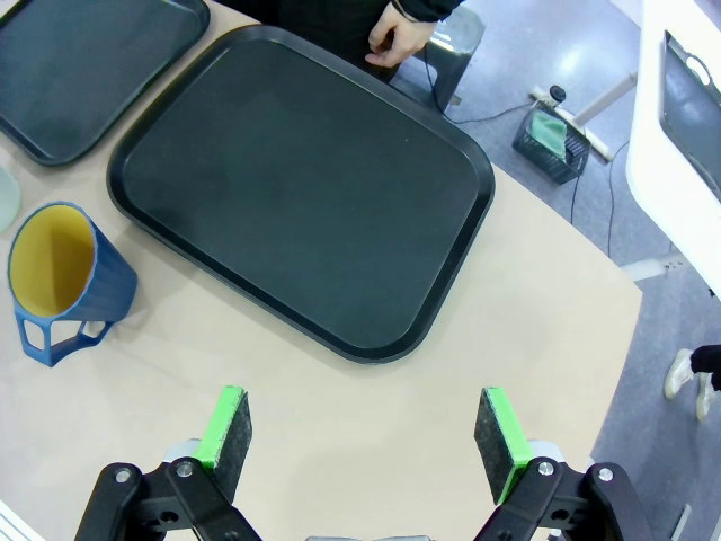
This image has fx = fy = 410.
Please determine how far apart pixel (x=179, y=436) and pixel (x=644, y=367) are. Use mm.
Roughly 1851 millimeters.
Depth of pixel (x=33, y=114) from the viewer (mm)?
Pixel (x=33, y=114) sits about 321 millimeters away.
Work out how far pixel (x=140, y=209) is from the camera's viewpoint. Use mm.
Approximately 335 millimeters.
